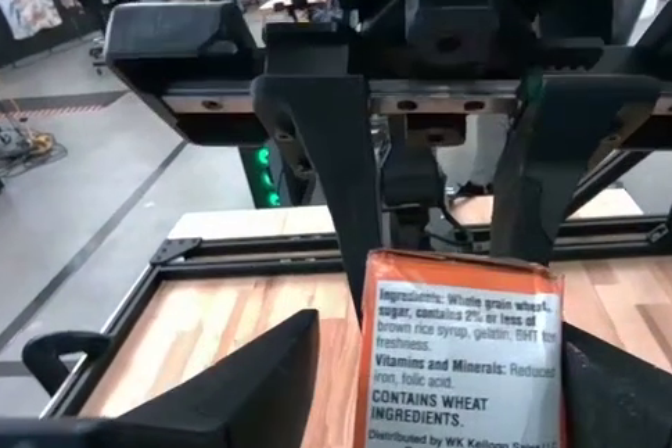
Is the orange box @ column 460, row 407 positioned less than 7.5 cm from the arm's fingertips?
yes
